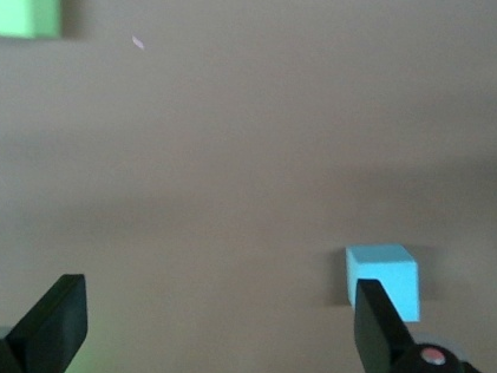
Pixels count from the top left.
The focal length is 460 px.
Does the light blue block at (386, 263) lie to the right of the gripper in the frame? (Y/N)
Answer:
Y.
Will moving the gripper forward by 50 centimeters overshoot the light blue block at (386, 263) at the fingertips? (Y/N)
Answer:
Y.
